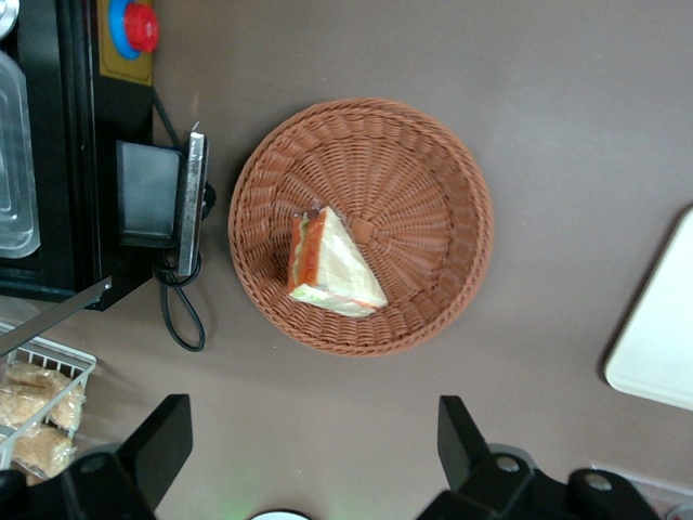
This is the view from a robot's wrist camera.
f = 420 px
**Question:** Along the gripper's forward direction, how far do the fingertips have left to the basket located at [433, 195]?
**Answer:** The approach-axis offset between the TCP and the basket located at [433, 195] is 13 in.

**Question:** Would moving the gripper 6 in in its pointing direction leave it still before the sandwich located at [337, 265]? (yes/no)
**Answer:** Yes.

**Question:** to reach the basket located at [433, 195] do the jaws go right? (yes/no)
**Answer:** Yes.

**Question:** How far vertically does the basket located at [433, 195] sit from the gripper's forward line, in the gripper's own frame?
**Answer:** Viewed through the wrist-mounted camera, the basket located at [433, 195] is displaced vertically from the gripper's boresight by 3 in up.

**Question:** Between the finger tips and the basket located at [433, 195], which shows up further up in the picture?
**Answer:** The basket located at [433, 195] is further up in the picture.

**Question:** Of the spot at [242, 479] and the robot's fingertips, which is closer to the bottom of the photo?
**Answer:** The spot at [242, 479] is nearer the bottom of the photo than the robot's fingertips.

